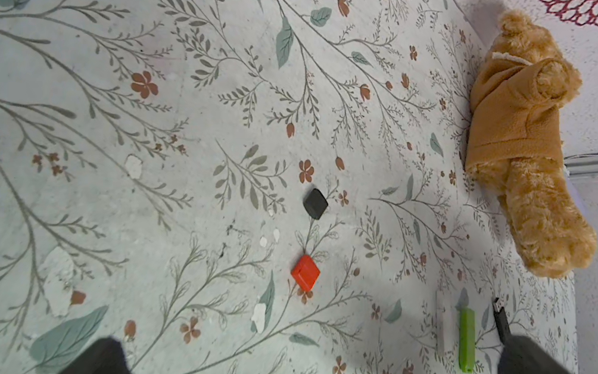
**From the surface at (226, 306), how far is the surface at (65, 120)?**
approx 129 millimetres

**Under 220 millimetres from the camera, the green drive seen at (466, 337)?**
no

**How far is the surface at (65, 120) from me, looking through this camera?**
198 millimetres.

